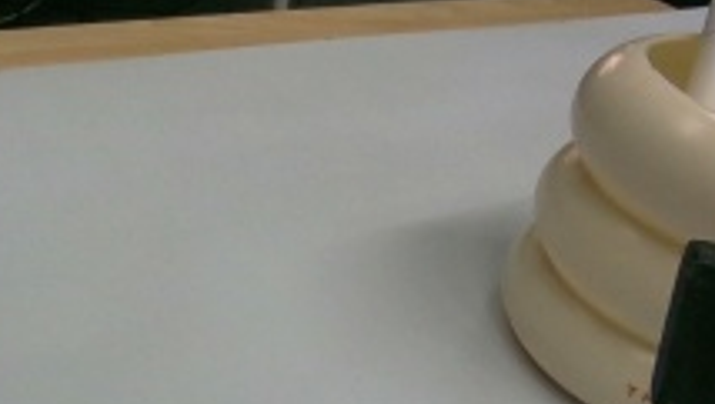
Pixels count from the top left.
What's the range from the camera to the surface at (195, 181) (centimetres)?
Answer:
30.4 centimetres
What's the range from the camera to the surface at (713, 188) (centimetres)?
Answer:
19.5 centimetres
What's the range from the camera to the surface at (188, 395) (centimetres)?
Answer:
21.1 centimetres
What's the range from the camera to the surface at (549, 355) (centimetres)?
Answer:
24.1 centimetres
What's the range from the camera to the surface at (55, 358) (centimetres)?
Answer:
20.9 centimetres
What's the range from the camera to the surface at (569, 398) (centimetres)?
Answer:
24.6 centimetres
